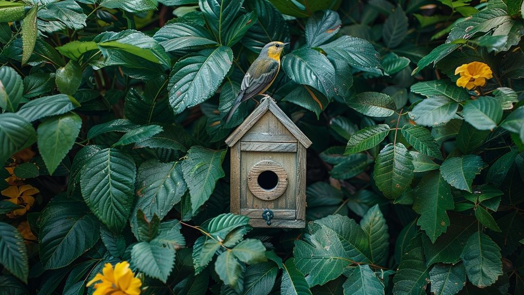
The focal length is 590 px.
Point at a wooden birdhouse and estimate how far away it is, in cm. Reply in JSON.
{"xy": [268, 168], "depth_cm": 95.0}
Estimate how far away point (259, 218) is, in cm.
96.3
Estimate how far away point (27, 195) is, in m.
1.015
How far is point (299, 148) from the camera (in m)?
0.945
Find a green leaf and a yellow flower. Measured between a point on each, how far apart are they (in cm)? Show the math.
Green leaf: at (109, 186), depth ≈ 93.1 cm
Yellow flower: at (116, 280), depth ≈ 83.3 cm
Gap in the image plane ≈ 13.1 cm
Depth gap = 93.1 - 83.3 = 9.8 cm
Total distance = √(gap in the image plane² + depth gap²) = √(13.1² + 9.8²) = 16.4 cm
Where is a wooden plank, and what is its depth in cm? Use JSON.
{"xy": [267, 146], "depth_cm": 94.4}
